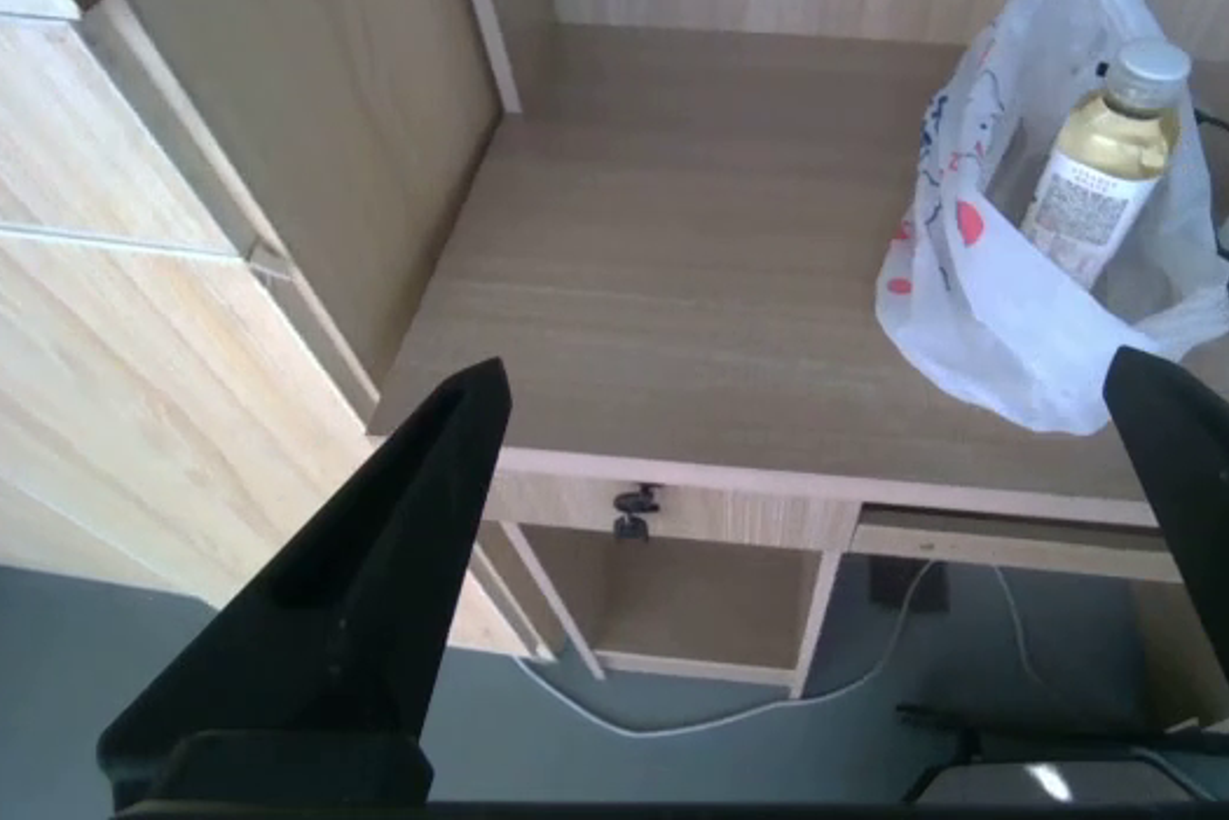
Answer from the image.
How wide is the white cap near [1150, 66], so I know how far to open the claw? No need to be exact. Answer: Approx. 3cm
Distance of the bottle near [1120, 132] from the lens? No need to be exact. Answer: Approx. 42cm
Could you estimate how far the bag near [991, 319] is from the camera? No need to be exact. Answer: Approx. 44cm
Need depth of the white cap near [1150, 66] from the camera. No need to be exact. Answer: Approx. 39cm
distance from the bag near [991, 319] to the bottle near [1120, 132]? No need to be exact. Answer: Approx. 12cm
